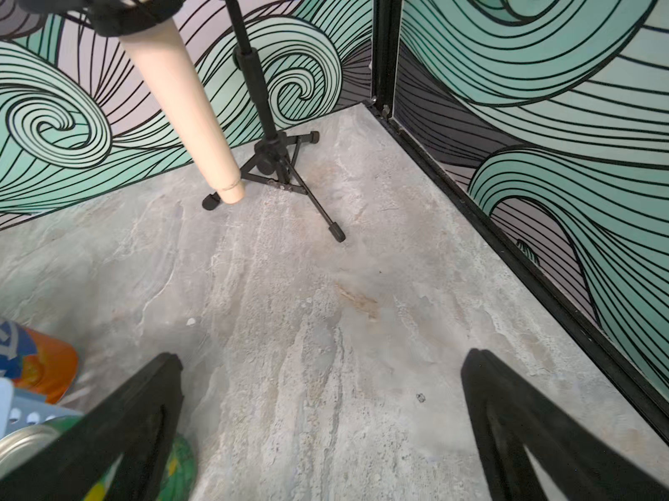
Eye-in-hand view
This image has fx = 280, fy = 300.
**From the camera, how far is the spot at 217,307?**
30 centimetres.

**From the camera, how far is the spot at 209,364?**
26 centimetres.

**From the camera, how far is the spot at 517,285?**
31 centimetres.

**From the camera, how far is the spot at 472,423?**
9 centimetres.

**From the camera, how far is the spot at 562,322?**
29 centimetres.

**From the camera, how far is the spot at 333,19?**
42 centimetres.

